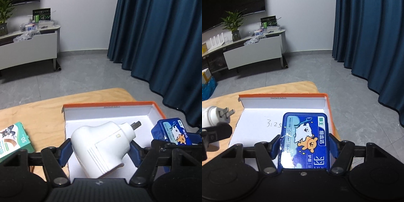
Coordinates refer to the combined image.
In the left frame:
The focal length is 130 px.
Operator: Which has the lower depth value, the white plug adapter at pixel (103, 150) or the point at (158, 125)?
Robot: the white plug adapter at pixel (103, 150)
Operator: Is the gap between the camera and the point at (147, 15) smaller than 200 centimetres? Answer yes or no.
Robot: yes
Operator: What's the range from the camera to the point at (179, 53)? (Unit: cm) No need to be exact.
Robot: 87 centimetres
Operator: What's the as-the-crow-flies distance from the point at (179, 53) to the white plug adapter at pixel (103, 150)? (Unit: cm) No need to be exact.
Robot: 108 centimetres
Operator: Quick one: depth of the point at (150, 122)? (Unit: cm) No need to be exact.
Robot: 34 centimetres
Operator: which one closer to camera, the point at (199, 35) or the point at (199, 114)?
Robot: the point at (199, 35)
Operator: Tell me how far into the scene the point at (37, 137) sits, measured from the camera. (Unit: cm) No need to be exact.
Robot: 26 centimetres
